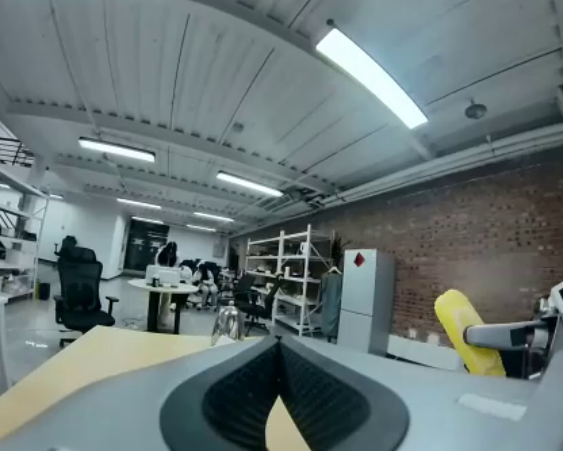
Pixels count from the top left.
What's the camera depth reading for the spot at pixel (169, 203), in feet? -> 16.2 feet from the camera.
What's the camera depth reading for the spot at pixel (293, 198), in feet? -> 13.5 feet from the camera.
What's the camera depth reading for the spot at pixel (428, 142), in feet? -> 7.3 feet from the camera.
What's the camera depth reading for the spot at pixel (420, 274), in feet? -> 7.8 feet from the camera.
What's the camera depth reading for the spot at pixel (380, 192), in feet? -> 10.1 feet from the camera.
What's the camera depth reading for the spot at pixel (406, 187), in feet? -> 9.1 feet from the camera.
depth of the spot at pixel (237, 312)
I need it in feet. -> It's roughly 2.9 feet from the lens.
Q: distance between the spot at pixel (237, 312) and the spot at pixel (380, 192), in feet? -> Straight line: 9.8 feet.
